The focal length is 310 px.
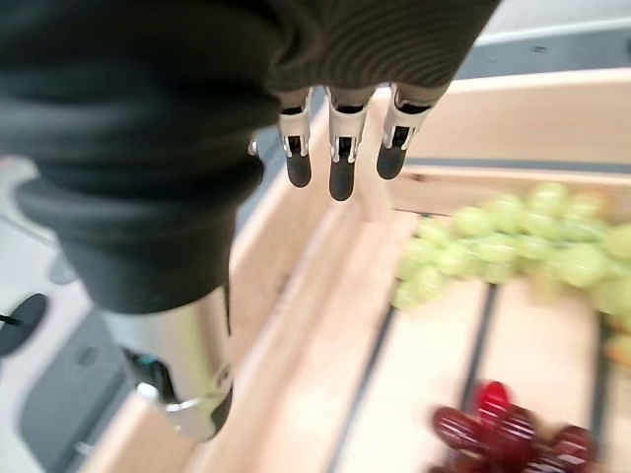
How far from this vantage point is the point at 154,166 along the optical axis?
0.046 metres

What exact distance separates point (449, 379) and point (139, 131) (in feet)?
0.776

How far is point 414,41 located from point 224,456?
0.789 feet

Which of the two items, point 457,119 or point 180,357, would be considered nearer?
point 180,357

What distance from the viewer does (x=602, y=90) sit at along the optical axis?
17.7 cm

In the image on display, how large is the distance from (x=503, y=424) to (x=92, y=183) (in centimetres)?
21.6

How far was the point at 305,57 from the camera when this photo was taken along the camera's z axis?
6.2 cm

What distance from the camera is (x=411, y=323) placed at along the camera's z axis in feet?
0.806

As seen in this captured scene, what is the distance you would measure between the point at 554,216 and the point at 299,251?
17.7 centimetres

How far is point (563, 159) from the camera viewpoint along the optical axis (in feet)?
0.702

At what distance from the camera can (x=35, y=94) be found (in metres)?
0.040

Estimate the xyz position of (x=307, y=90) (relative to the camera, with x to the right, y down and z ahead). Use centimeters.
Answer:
(0.2, -6.0, 11.6)

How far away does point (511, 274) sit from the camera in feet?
0.749

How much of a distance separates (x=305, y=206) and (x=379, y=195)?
0.091 metres

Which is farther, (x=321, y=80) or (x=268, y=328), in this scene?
(x=268, y=328)

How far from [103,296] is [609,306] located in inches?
9.78

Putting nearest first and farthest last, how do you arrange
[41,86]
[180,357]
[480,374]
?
1. [41,86]
2. [180,357]
3. [480,374]

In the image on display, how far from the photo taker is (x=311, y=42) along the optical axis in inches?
2.30

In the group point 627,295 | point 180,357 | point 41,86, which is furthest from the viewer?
point 627,295

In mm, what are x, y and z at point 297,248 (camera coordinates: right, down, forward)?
(-3, -2, 255)

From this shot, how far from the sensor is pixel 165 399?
71 millimetres

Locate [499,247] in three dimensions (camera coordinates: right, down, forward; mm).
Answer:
(140, -3, 220)
